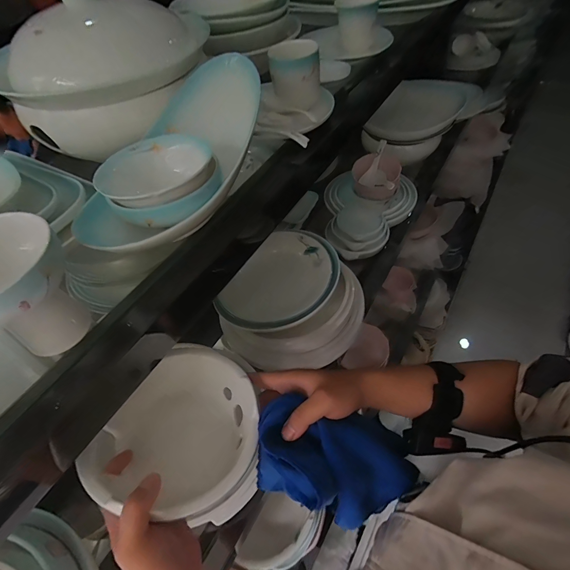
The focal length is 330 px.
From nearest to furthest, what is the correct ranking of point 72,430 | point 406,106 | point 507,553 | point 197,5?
1. point 507,553
2. point 72,430
3. point 197,5
4. point 406,106

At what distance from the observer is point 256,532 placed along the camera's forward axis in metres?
0.624

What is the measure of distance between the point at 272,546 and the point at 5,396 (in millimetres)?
512

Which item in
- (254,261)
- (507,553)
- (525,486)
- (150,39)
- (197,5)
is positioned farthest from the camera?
(197,5)

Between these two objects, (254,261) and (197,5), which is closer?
(254,261)

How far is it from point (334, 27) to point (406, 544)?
86.0 cm

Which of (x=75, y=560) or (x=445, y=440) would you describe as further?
(x=75, y=560)

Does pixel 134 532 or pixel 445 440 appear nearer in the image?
pixel 134 532

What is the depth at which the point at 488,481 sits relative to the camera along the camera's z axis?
261 mm

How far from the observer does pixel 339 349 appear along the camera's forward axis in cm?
63.9

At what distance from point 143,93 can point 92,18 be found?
9.6cm

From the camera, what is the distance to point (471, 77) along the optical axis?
1.262 m

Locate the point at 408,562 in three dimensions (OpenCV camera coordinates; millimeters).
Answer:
(114, 254, 293)

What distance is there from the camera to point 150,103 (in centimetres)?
52.6

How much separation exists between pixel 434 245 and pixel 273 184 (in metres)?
0.759

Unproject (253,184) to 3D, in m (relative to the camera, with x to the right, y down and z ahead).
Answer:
(-0.051, -0.165, 0.563)

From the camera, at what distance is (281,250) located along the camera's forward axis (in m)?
0.677

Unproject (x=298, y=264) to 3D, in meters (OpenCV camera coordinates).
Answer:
(0.027, -0.040, 0.661)

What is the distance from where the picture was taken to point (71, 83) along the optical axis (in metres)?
0.465

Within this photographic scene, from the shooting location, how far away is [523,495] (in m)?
0.227

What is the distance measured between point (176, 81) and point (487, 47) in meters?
1.467

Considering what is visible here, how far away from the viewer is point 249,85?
409 millimetres

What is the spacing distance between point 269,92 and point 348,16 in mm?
285
